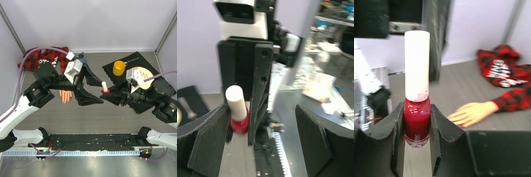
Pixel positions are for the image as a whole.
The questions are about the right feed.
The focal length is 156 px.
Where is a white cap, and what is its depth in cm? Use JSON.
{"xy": [417, 64], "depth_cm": 9.4}
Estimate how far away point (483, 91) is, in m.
0.726
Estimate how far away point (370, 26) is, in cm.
15.7
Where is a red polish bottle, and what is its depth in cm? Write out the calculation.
Pixel: (417, 119)
Edges: (405, 89), (428, 89)
Apparent span = 428 - 405 = 23 px
Physical span: about 1.5 cm
Distance from the camera = focal length * physical span / apparent span = 156 * 1.5 / 23 = 10.2 cm
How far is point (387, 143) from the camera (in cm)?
5.7
